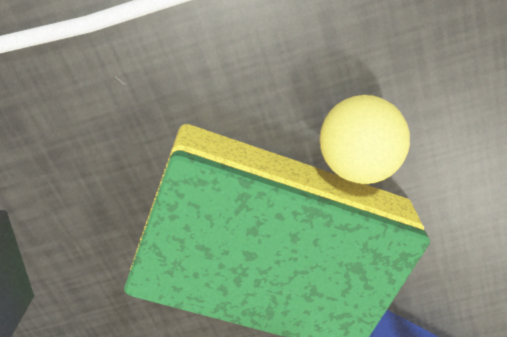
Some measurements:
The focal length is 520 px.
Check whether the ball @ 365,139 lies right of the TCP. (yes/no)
yes

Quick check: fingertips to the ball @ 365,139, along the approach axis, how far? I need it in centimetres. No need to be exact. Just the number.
5

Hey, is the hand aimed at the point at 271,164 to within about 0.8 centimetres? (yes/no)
no

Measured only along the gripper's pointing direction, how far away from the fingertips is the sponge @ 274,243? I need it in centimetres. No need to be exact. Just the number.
5

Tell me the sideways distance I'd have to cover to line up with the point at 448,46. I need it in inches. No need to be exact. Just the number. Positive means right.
2

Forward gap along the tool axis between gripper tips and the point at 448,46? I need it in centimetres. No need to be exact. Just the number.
8

